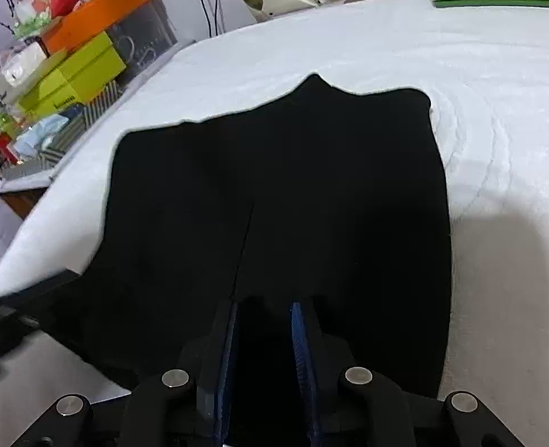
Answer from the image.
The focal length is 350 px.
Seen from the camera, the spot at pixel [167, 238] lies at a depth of 19.3cm.
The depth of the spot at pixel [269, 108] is 24.3cm.
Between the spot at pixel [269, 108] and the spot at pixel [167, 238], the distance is 11.9cm.
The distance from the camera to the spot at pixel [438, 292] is 11.6cm.
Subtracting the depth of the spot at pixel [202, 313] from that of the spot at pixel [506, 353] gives -5.3cm.
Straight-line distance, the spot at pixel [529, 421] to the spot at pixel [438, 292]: 6.0cm.
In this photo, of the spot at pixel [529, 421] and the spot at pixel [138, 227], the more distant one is the spot at pixel [138, 227].
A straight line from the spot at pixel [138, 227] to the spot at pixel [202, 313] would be 8.8cm long.
